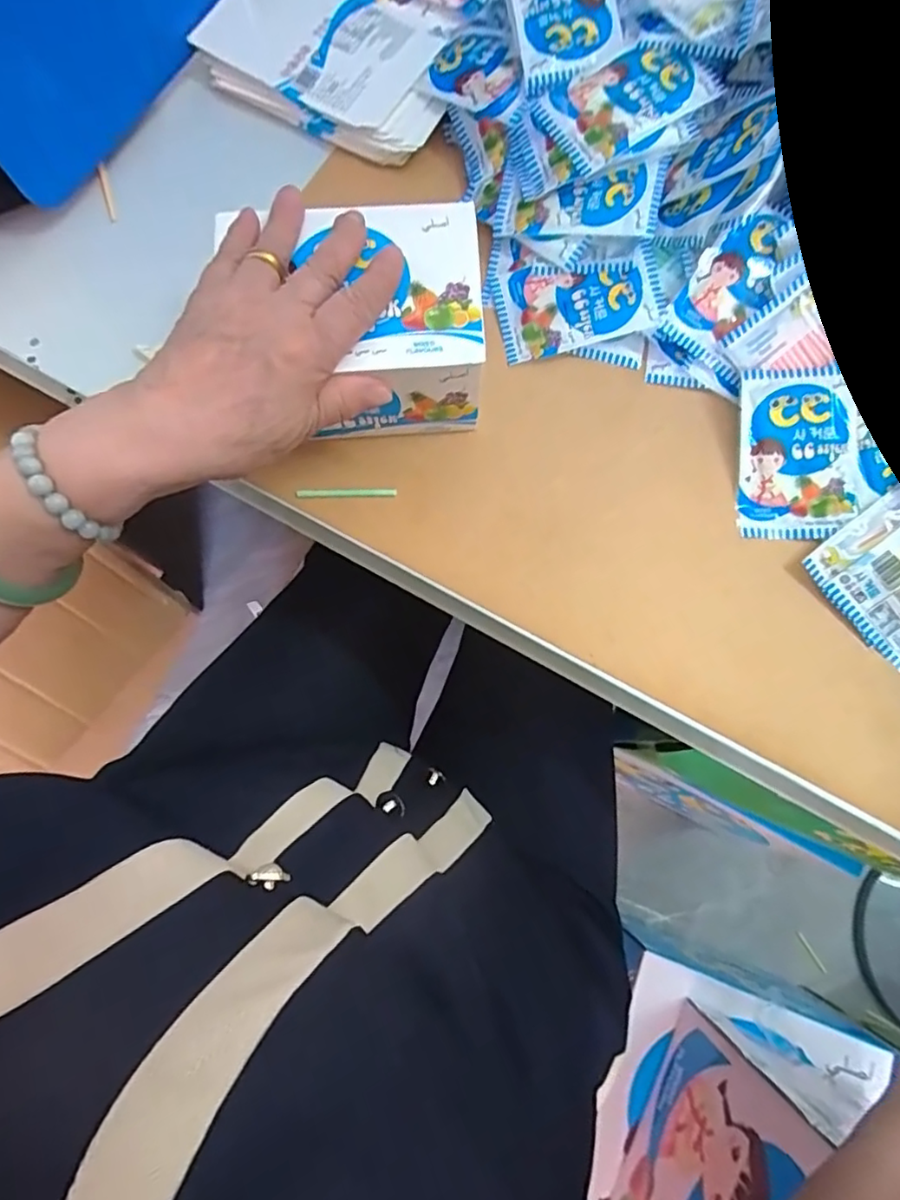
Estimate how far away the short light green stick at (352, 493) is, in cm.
36.0
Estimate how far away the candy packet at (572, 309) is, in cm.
38.1
